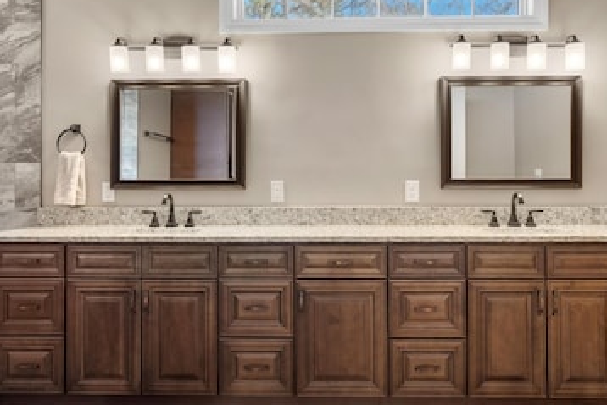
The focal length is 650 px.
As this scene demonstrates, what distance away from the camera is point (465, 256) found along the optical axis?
10.7 ft

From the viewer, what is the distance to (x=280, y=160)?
12.8 feet

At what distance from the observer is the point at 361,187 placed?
12.7ft

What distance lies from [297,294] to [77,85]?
6.26 ft

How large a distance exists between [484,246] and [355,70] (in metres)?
1.32

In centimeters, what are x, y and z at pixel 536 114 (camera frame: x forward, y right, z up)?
(378, 138, 52)

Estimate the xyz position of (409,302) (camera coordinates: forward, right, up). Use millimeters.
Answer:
(3300, 539, -505)

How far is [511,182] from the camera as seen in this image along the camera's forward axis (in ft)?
12.5

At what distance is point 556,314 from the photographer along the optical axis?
324 cm

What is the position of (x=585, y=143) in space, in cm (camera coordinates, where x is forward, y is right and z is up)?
(378, 168, 35)

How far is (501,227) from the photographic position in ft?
12.1

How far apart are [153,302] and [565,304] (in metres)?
2.09

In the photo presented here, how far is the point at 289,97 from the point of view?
3.89m

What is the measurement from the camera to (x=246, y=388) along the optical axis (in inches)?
132

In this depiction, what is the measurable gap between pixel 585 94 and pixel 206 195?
92.3 inches

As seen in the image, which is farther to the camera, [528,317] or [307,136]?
[307,136]

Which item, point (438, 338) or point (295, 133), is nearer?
point (438, 338)

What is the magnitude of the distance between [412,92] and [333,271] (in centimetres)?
124

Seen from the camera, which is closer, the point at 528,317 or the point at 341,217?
the point at 528,317

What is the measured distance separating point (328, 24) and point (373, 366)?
6.51 feet

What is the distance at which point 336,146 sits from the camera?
3884 mm
